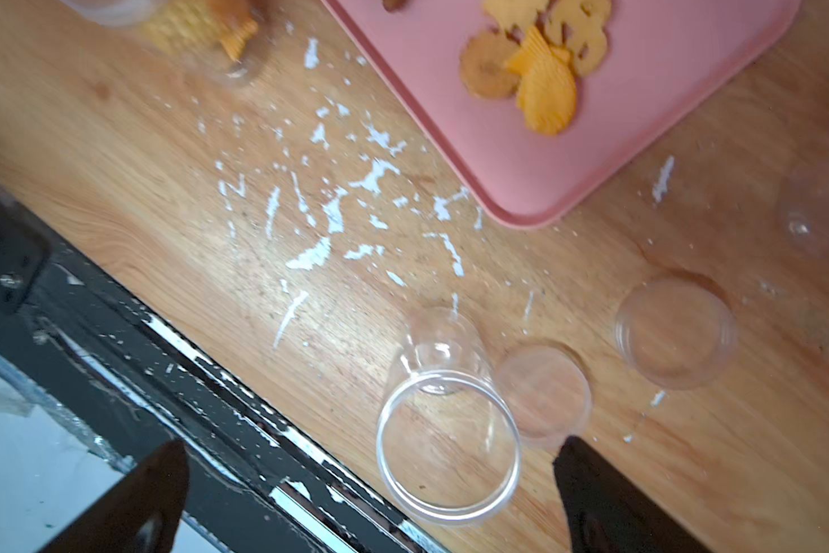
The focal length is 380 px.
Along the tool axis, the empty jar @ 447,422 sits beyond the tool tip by 136 mm.
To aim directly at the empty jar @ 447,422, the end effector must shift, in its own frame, down.
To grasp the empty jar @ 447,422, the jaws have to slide right.
